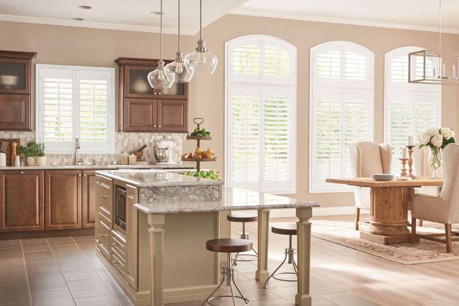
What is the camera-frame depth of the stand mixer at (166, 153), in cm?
715.6
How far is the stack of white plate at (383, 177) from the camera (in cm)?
589.1
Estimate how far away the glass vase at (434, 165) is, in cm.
636.3
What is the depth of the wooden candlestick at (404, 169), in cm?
635.2
